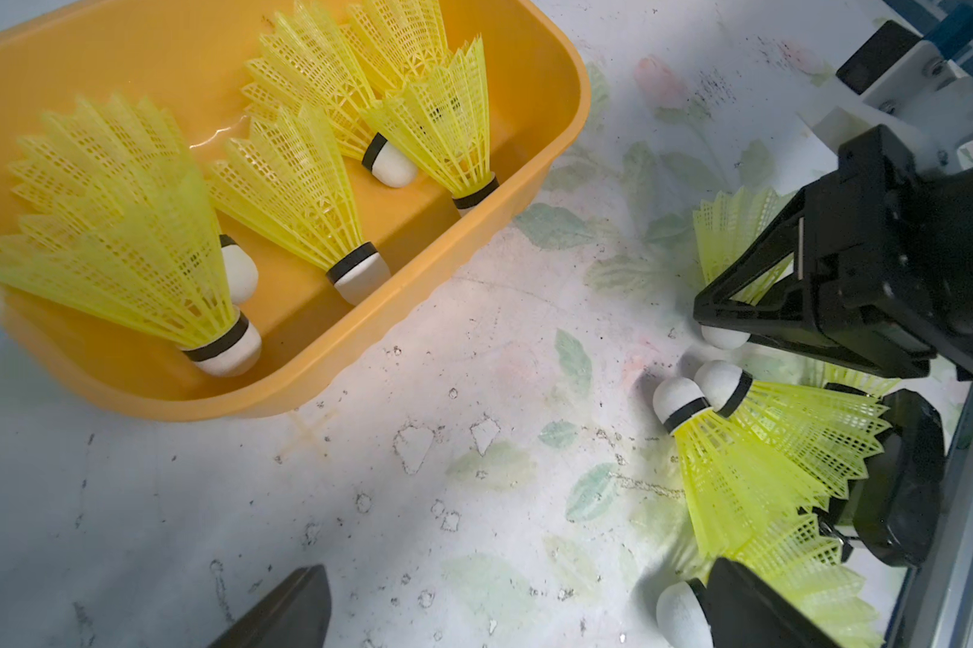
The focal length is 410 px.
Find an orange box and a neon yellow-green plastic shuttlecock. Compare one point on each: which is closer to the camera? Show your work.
Orange box: pixel (157, 39), depth ≈ 17.7 cm
Neon yellow-green plastic shuttlecock: pixel (395, 29), depth ≈ 20.9 cm
Depths: 17.7 < 20.9
Closer to the camera: orange box
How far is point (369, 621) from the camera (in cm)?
17.2
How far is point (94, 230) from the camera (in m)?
0.148
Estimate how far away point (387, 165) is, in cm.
21.4
